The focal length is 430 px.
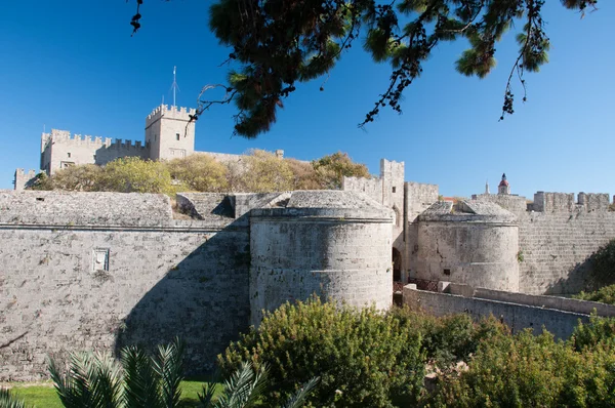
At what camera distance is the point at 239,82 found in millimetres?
6488

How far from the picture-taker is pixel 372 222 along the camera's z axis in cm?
1231

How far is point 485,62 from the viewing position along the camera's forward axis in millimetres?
7434

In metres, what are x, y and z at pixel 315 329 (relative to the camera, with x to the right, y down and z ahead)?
(0.17, 2.73, 9.30)

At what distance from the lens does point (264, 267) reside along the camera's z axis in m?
12.8

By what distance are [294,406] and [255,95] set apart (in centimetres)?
456

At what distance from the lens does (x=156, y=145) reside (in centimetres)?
4234

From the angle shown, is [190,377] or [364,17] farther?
[190,377]

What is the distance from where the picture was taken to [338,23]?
21.7 feet

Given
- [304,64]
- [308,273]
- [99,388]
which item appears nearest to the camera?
[99,388]

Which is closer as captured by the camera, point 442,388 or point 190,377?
point 442,388

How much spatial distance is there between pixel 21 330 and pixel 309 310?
857cm

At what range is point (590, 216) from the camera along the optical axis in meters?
22.2

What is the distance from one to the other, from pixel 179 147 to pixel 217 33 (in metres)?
37.7

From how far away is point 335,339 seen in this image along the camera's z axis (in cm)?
903

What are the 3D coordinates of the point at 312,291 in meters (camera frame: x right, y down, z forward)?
(0.13, 2.41, 11.74)

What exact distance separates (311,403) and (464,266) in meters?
10.8

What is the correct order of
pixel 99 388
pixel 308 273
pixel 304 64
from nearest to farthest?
pixel 99 388, pixel 304 64, pixel 308 273

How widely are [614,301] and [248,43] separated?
14.4 m

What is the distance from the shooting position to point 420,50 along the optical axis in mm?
6988

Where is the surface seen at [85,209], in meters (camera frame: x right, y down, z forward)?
(-6.76, 0.17, 13.02)

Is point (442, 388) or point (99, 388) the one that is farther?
point (442, 388)

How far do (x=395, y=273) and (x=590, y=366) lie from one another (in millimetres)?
12640
